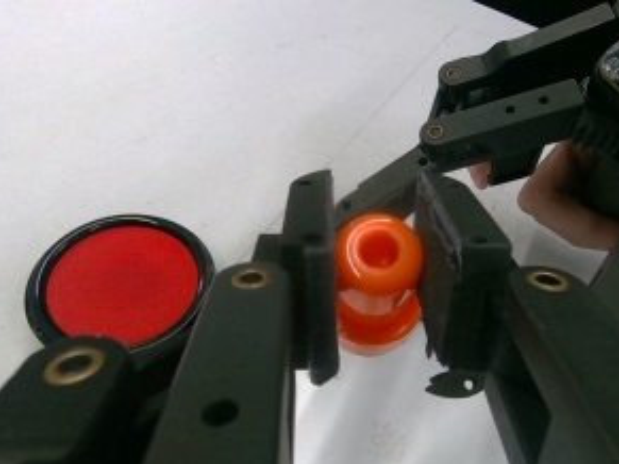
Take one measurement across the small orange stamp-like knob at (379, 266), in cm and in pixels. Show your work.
True span ~ 3.3 cm
Opposite edges: (379, 216), (379, 352)
Span in the image = 352 - 216 = 136 px
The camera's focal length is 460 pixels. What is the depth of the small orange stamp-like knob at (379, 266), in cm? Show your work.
Distance from the camera = focal length * true span / span in the image = 460 * 3.3 / 136 = 11.2 cm
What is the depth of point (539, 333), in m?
0.067
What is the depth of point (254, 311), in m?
0.071
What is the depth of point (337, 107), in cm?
28.9
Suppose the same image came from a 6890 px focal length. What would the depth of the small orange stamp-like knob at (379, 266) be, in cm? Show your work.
Distance from the camera = focal length * true span / span in the image = 6890 * 3.3 / 136 = 167.2 cm
